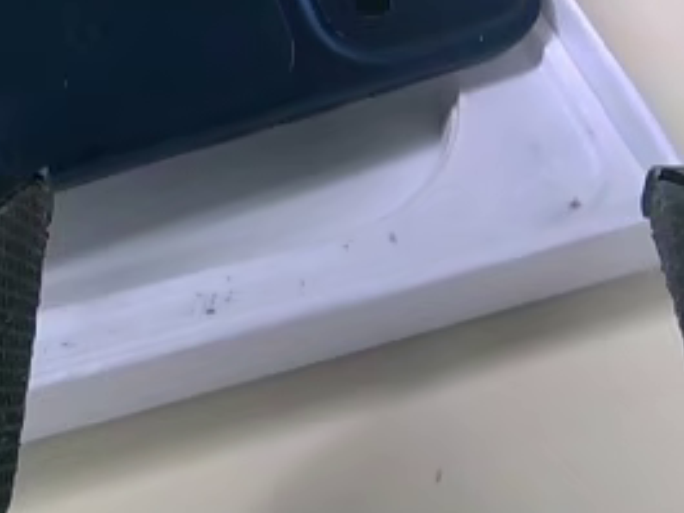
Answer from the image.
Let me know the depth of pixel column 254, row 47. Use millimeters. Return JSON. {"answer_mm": 150}
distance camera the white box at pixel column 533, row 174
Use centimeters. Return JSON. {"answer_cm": 17.1}
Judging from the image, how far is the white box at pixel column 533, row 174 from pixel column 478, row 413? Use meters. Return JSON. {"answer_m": 0.041}
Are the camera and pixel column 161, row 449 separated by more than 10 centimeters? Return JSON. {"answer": true}
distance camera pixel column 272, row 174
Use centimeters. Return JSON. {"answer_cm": 17.1}
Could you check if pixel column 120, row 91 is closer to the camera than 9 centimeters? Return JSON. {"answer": false}
